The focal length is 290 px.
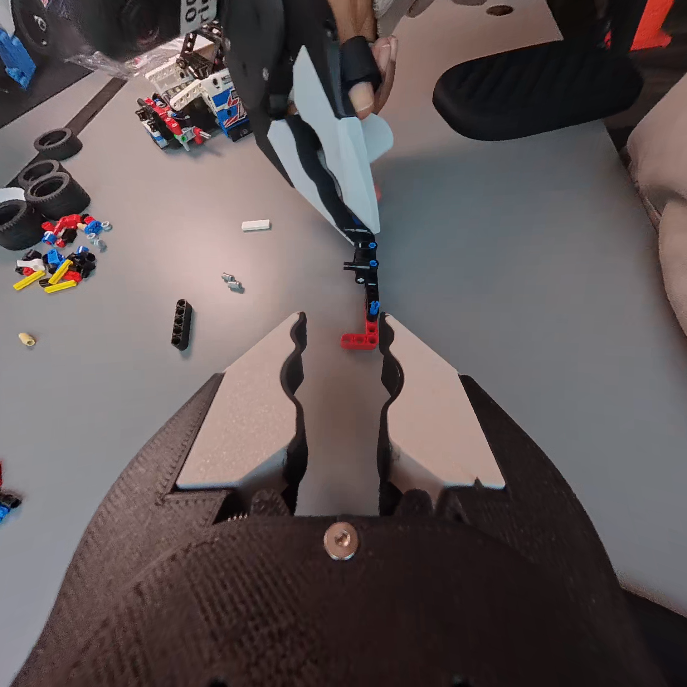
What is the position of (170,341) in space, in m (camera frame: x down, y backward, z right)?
(-0.001, -0.194, -0.116)

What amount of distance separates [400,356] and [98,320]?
23.9 cm

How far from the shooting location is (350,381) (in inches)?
7.06

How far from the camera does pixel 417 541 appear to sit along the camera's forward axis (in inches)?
1.97

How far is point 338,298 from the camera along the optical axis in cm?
20.9

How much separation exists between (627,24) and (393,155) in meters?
0.97

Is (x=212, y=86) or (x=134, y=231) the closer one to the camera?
(x=134, y=231)

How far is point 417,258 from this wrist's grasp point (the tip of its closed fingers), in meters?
0.10

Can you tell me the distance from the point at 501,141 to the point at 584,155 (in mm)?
70

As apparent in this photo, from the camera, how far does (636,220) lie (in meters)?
0.21

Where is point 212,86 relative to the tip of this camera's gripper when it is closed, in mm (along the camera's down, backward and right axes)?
(-241, -134, -130)

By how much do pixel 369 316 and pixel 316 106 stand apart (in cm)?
12.5

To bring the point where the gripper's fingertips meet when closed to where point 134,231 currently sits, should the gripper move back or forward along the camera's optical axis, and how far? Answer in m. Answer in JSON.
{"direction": "forward", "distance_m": 0.110}

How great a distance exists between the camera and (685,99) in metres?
0.18

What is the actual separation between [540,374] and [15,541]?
1.000 ft

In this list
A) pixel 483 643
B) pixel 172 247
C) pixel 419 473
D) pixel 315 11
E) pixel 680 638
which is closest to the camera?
pixel 483 643

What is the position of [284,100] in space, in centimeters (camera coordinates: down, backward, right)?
(-16.5, -19.5, -4.0)

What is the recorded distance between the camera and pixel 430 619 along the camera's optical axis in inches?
1.65

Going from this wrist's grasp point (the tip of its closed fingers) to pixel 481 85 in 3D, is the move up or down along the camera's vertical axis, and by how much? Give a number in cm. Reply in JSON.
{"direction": "up", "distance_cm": 24.0}

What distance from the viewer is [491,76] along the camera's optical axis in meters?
0.29

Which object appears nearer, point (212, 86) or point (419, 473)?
point (419, 473)

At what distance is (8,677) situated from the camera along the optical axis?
0.13 meters

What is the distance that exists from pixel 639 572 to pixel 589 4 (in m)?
1.51

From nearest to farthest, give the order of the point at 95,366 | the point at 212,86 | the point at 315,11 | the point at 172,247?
the point at 315,11 < the point at 95,366 < the point at 172,247 < the point at 212,86

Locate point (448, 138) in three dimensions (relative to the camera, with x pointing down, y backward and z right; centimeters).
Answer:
(-20.1, -28.3, 10.3)

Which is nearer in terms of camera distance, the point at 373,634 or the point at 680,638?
the point at 373,634

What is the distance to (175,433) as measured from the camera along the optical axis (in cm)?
7.4
